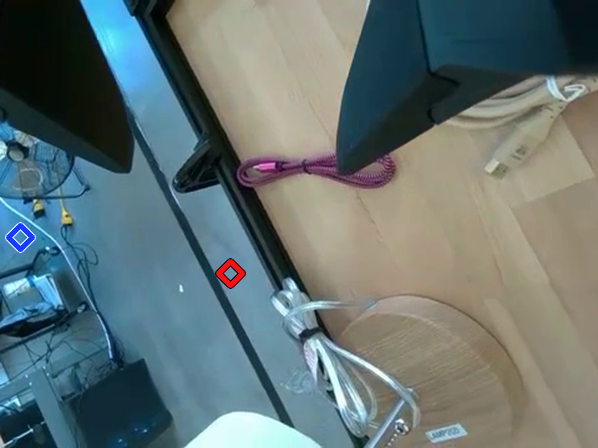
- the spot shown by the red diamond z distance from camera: 1.79 metres.
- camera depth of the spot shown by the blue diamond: 3.21 metres.
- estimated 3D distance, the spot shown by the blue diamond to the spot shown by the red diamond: 2.49 metres.
